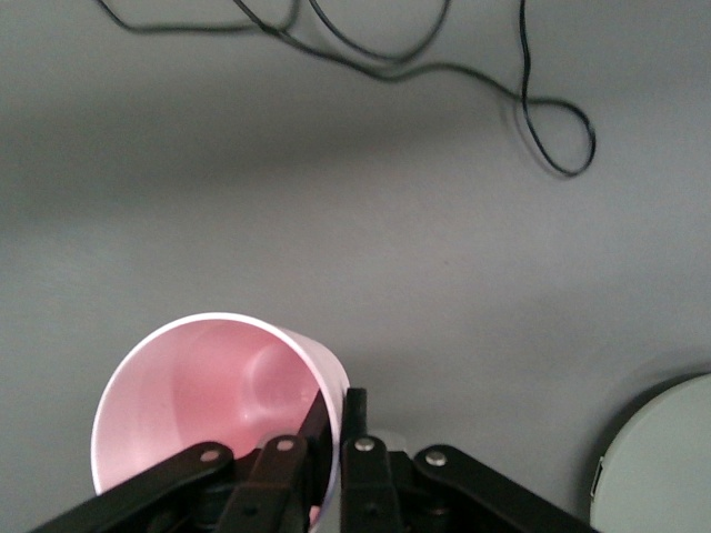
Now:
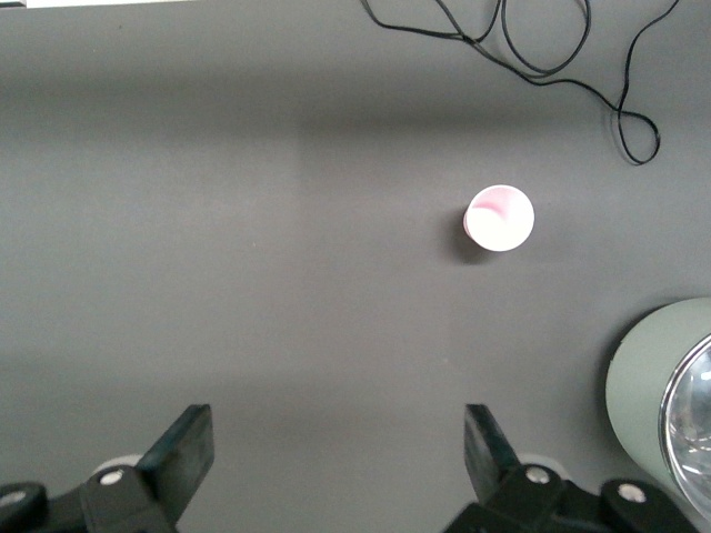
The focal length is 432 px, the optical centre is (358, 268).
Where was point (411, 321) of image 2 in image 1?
hidden
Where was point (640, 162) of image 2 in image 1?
[572, 173]
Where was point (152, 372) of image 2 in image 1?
out of view
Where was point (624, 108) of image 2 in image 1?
[531, 94]
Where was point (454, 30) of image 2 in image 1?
[246, 18]
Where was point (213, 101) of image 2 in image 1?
out of view
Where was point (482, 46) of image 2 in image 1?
[293, 35]
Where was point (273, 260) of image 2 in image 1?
[28, 433]
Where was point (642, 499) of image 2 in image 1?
on the gripper
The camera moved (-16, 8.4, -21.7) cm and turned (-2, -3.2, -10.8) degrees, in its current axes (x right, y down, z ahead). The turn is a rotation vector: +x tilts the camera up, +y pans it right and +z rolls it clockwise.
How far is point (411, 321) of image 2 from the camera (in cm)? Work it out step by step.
Same point in image 1: hidden, so can't triangulate
Depth ≈ 58.5 cm
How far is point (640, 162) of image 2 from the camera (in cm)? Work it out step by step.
Same point in image 1: (572, 173)
Lens distortion: small
Corrected for the turn = (572, 173) rotated by (2, 3.2, 10.8) degrees = (621, 200)
Disparity in y = 200 - 162 = 38 px
Pixels from centre = 200 - 268 = -68 px
Depth = (focal length × move down - pixels from centre × move ahead) / disparity = (432 × 8.4 - (-68) × (-21.7)) / 38 = (3628.8 - 1475.6) / 38 = 2153.2 / 38 = 56.7 cm
